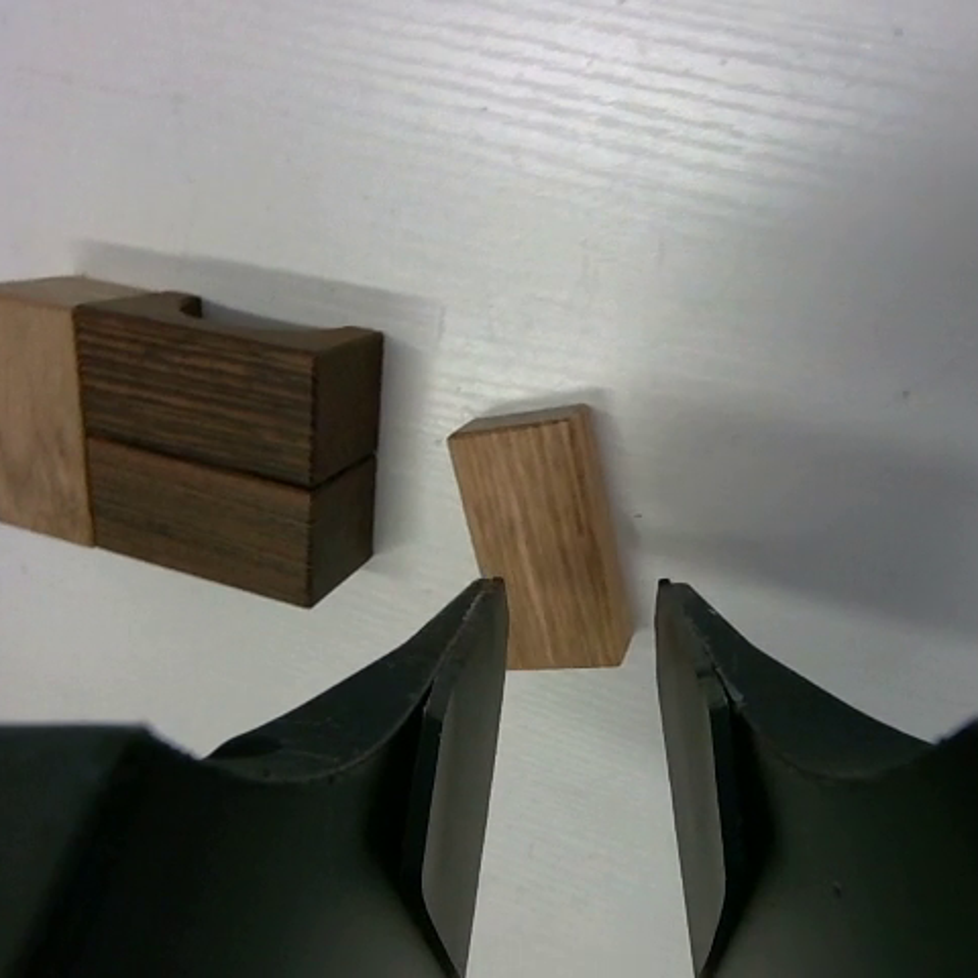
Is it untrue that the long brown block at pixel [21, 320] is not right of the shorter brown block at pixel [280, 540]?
no

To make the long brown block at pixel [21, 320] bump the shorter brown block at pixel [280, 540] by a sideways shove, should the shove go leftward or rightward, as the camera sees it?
rightward

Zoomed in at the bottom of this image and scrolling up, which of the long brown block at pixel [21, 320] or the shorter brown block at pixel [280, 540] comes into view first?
the shorter brown block

